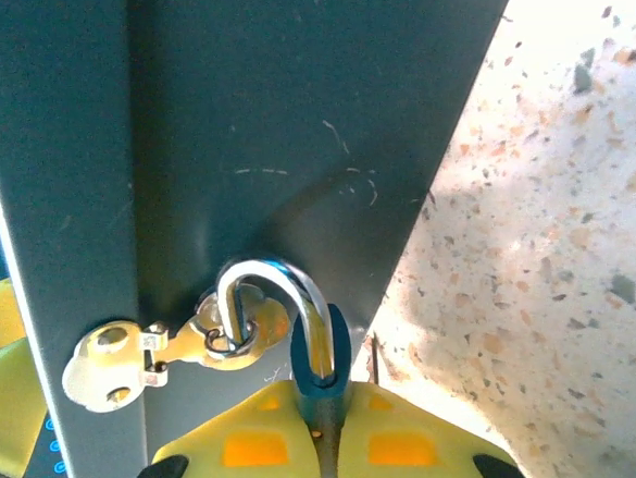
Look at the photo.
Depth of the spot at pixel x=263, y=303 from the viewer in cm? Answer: 8.8 centimeters
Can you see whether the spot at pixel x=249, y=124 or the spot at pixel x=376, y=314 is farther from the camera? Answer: the spot at pixel x=376, y=314
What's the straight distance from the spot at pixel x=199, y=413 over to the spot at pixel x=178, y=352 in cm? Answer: 2.9 centimeters
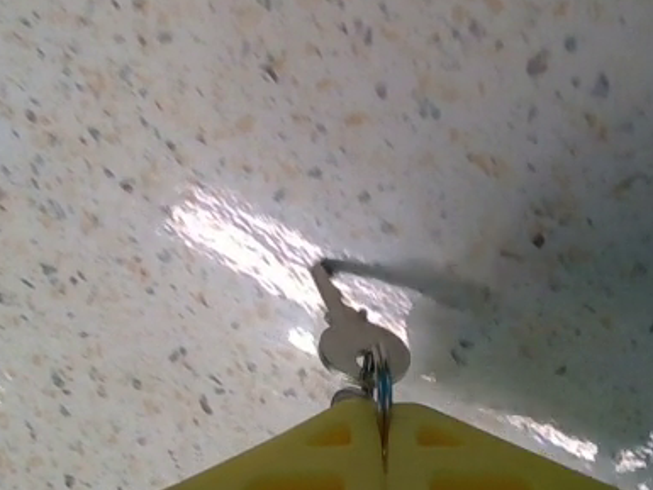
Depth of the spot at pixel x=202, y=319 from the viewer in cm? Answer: 13.5 centimeters
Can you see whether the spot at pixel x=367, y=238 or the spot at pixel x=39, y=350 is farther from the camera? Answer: the spot at pixel x=39, y=350
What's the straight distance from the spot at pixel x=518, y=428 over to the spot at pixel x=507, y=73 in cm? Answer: 5.9 centimeters
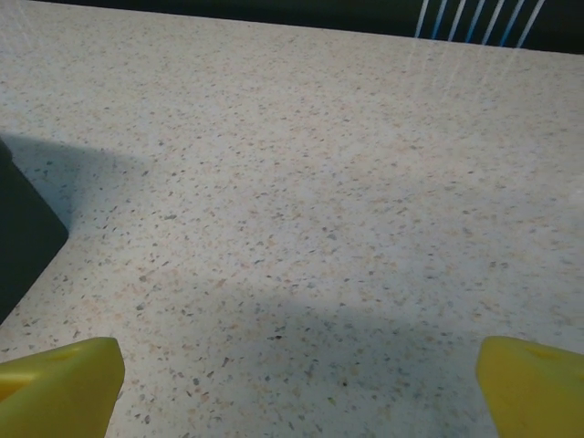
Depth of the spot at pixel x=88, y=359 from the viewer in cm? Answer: 8.1 centimeters
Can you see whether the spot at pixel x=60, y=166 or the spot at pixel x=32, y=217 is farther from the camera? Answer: the spot at pixel x=60, y=166
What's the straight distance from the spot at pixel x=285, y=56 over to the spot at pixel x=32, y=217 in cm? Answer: 26.7 centimeters
